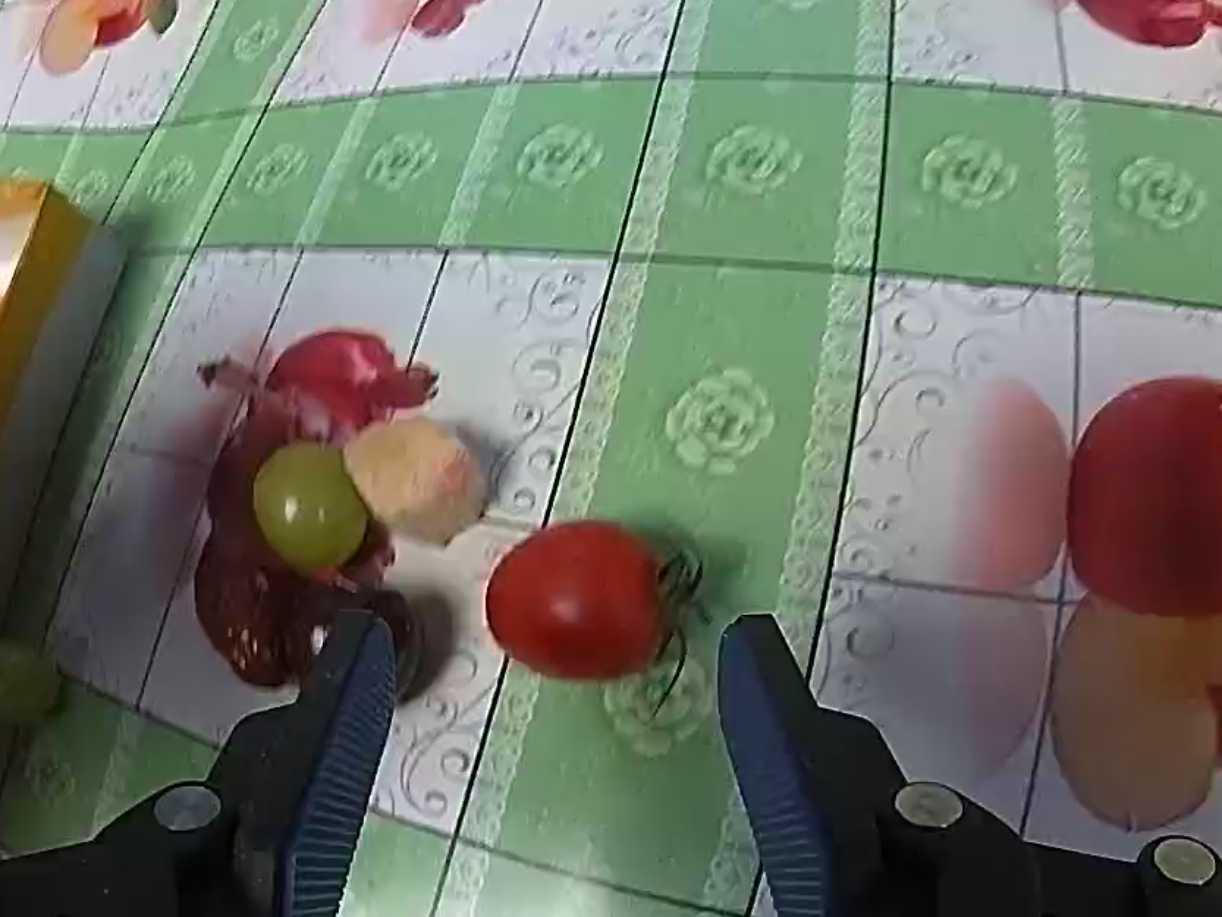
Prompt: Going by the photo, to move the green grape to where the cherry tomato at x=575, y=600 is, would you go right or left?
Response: right

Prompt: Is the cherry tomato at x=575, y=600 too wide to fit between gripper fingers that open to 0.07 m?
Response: no

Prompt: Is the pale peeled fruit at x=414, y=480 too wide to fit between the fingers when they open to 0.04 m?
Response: no

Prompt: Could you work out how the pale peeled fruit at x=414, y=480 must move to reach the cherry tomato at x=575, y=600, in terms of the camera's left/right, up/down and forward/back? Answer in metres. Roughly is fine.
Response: right: 0.03, then down: 0.02, then back: 0.03

